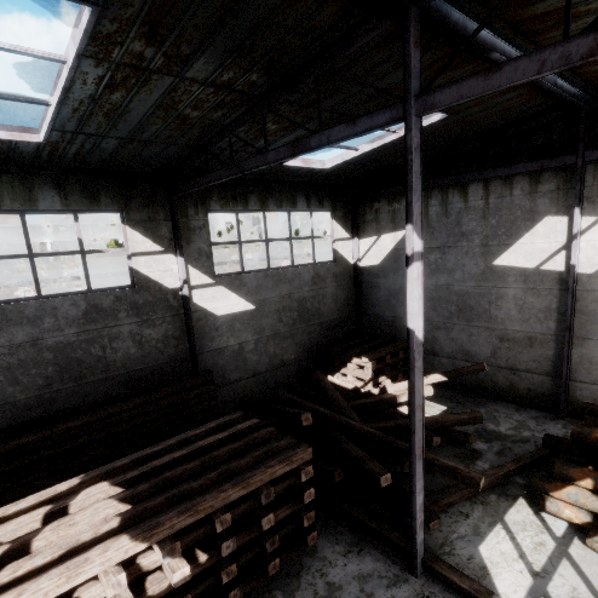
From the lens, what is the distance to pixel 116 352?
1060 cm

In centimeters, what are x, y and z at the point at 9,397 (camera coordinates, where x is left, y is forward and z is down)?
(683, 908, 236)

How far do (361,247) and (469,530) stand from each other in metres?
11.4

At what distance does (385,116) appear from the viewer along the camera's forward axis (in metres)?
5.61

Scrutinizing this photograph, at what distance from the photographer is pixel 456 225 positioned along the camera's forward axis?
1318cm

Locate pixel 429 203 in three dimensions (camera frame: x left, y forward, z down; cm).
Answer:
(-460, 1385, -329)

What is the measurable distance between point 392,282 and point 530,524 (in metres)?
9.68

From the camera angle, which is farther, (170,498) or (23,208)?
(23,208)

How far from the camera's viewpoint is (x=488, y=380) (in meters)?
13.0

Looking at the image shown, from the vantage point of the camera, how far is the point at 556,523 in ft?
23.6

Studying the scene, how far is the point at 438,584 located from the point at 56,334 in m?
9.86

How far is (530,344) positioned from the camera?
1184 centimetres

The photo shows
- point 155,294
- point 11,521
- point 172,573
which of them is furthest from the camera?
point 155,294

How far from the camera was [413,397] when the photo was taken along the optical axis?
5.78m

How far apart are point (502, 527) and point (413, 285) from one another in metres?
5.48

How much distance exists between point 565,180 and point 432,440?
26.0ft

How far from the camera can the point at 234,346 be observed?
42.8 ft

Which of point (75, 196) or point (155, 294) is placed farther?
point (155, 294)

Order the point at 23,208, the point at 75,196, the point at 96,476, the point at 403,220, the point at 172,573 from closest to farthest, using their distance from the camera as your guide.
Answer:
1. the point at 172,573
2. the point at 96,476
3. the point at 23,208
4. the point at 75,196
5. the point at 403,220

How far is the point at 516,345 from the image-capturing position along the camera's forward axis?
12.2 m

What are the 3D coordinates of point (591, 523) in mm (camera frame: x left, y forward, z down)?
(-5362, 6745, 4126)

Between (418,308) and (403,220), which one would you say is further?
(403,220)

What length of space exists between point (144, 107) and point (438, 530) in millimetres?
9715
